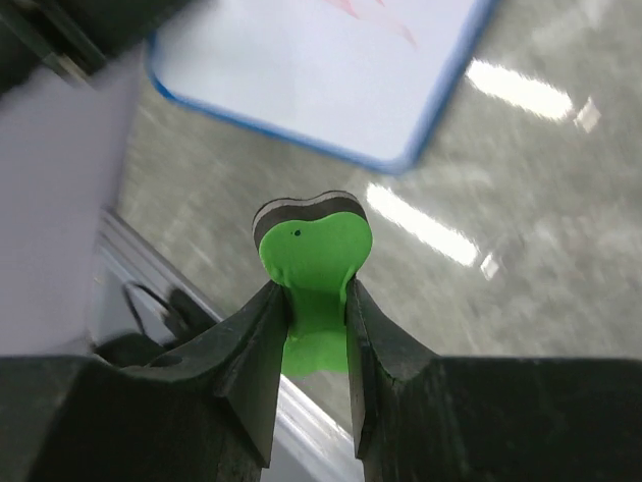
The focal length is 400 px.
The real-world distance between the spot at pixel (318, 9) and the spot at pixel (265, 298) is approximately 237 mm.
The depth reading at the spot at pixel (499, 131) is 310 mm.
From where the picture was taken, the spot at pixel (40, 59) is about 247 mm away.
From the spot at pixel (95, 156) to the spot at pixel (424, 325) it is 527 mm.
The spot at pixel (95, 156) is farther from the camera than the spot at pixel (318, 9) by 321 mm.
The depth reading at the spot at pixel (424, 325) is 378 mm.
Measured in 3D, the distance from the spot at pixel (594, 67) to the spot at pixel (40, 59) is 363 mm.
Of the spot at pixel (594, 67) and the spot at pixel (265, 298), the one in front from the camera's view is the spot at pixel (265, 298).
